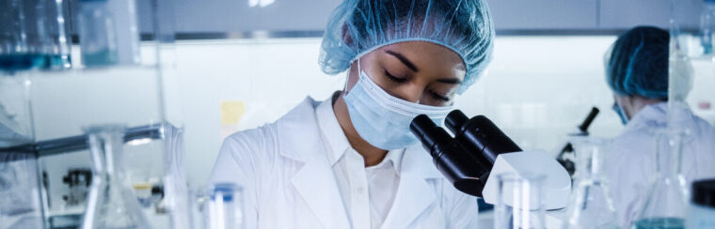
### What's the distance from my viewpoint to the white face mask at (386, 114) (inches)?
around 38.8 inches

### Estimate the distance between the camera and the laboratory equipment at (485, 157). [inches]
around 28.5 inches

